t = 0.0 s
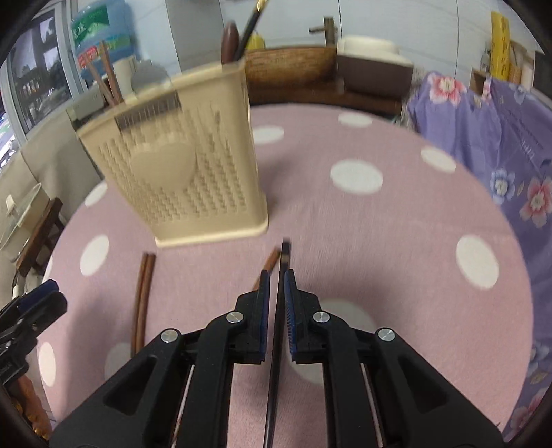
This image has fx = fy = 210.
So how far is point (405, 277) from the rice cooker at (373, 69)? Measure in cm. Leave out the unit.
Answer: 53.6
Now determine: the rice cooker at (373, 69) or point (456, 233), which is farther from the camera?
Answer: rice cooker at (373, 69)
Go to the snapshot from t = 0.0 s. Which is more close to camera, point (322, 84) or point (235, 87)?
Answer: point (235, 87)
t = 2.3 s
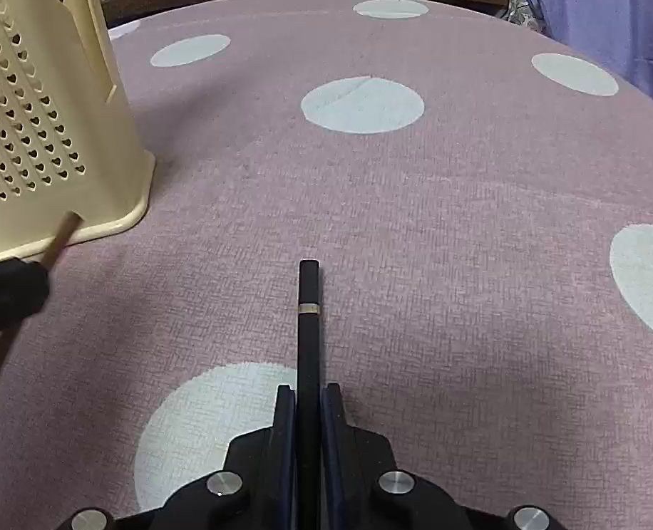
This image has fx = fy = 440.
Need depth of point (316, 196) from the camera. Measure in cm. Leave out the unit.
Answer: 19.1
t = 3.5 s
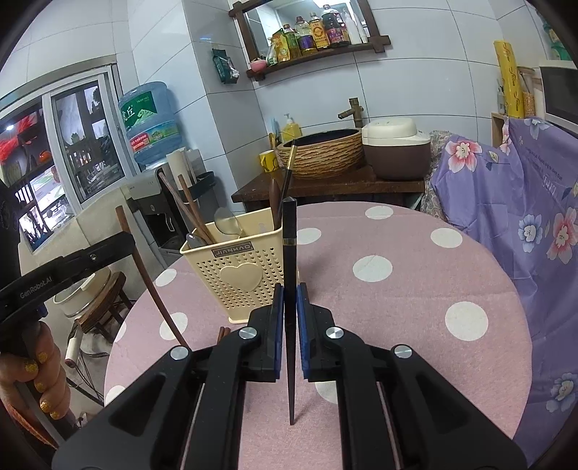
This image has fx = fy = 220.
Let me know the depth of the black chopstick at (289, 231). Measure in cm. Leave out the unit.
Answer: 10.4
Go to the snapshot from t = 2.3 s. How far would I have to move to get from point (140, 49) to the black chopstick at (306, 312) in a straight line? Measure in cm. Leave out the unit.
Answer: 35.3
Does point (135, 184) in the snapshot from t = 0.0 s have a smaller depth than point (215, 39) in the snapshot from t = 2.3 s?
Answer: yes
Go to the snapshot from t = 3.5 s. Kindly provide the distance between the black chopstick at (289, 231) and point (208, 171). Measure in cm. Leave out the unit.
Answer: 105.2
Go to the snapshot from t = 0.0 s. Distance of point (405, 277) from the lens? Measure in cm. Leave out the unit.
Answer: 16.0
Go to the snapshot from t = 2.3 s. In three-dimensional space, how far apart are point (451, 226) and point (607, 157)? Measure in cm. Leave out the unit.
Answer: 11.8
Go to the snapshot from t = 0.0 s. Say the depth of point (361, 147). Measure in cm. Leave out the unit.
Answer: 30.3
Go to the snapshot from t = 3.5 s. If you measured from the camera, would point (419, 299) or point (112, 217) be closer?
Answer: point (419, 299)
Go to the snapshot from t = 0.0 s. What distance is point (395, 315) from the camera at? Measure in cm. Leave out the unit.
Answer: 14.1
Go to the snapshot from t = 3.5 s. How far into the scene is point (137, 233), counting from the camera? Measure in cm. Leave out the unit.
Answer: 99.3
